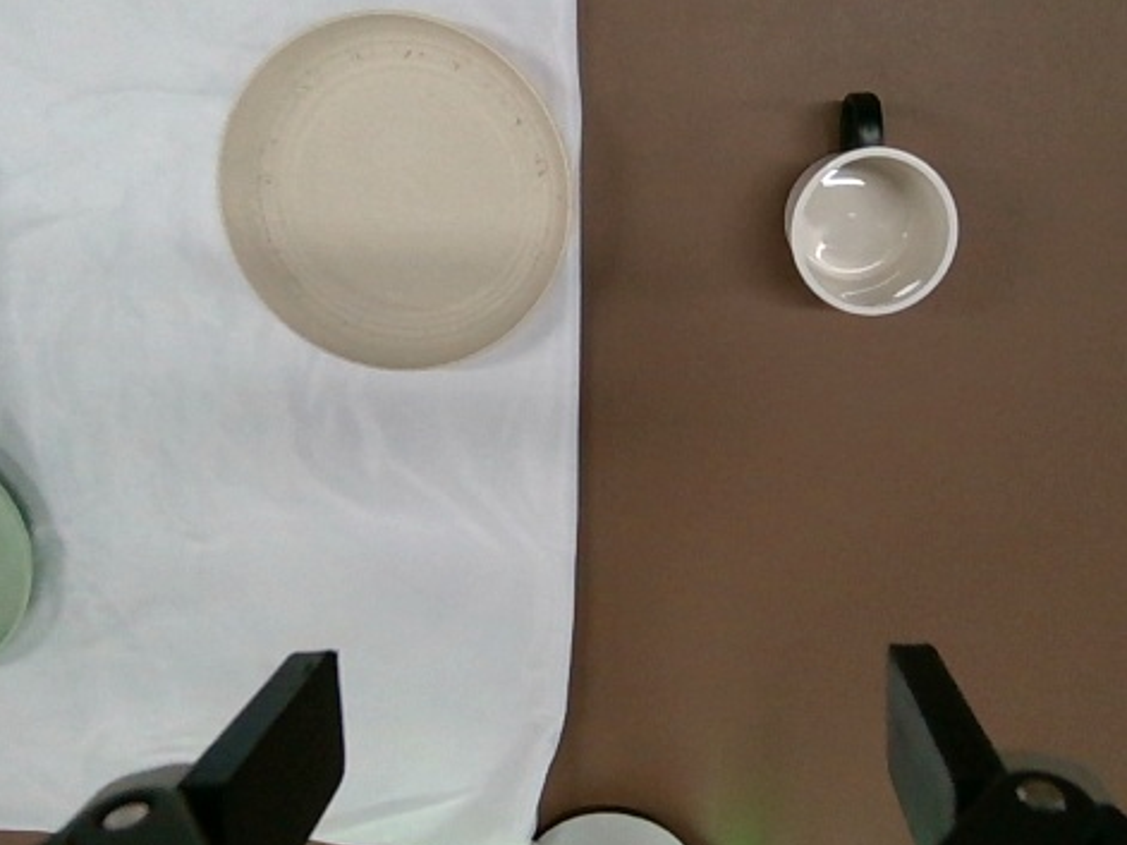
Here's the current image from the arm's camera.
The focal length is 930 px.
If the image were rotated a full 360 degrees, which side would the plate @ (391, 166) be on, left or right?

left

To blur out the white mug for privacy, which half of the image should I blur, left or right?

right

